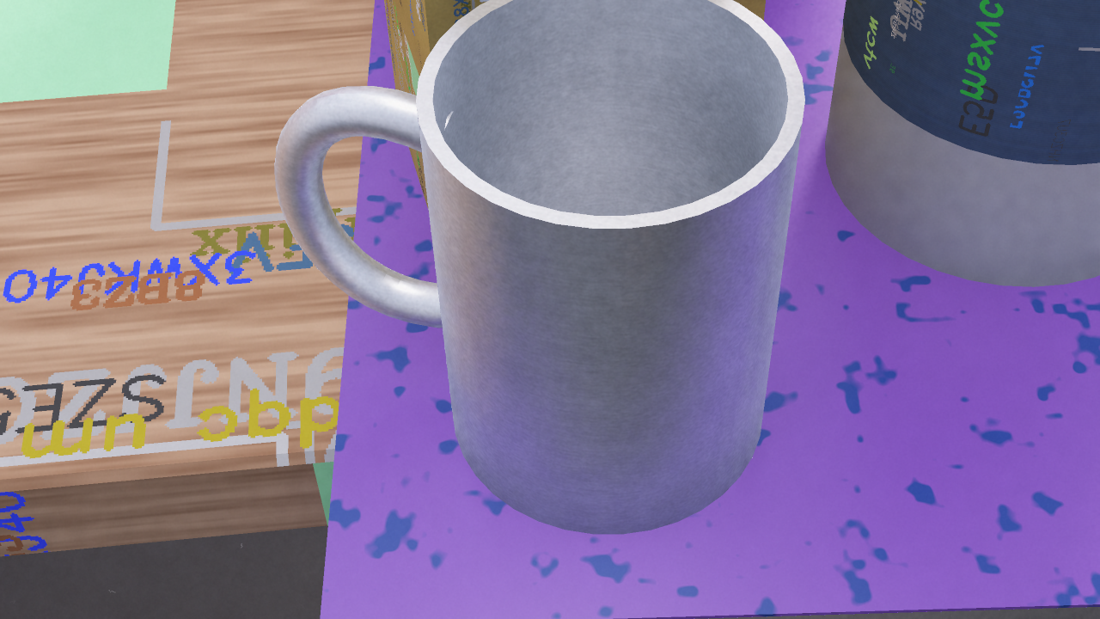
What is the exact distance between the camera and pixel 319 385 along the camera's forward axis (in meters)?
0.35

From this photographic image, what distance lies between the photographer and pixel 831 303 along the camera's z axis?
36.5 cm

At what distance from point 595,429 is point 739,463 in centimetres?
4.6

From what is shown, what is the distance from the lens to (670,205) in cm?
33.9

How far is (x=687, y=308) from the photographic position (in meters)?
0.27

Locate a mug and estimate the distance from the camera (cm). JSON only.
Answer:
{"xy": [576, 309], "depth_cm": 27.0}

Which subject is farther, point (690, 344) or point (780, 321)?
point (780, 321)

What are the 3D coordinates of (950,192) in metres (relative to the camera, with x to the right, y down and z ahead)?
(0.092, -0.027, 0.352)

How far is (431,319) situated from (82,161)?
0.417 feet

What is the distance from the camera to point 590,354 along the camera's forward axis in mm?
279

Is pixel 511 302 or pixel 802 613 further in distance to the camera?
pixel 802 613

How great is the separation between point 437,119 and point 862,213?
0.14 metres

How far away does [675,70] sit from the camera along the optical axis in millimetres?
311

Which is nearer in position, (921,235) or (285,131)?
(285,131)

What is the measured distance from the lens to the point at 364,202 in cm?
39.1

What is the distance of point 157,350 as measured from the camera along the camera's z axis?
0.36 metres

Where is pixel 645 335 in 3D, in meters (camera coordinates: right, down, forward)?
(0.017, 0.005, 0.275)

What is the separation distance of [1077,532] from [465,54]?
16.1cm
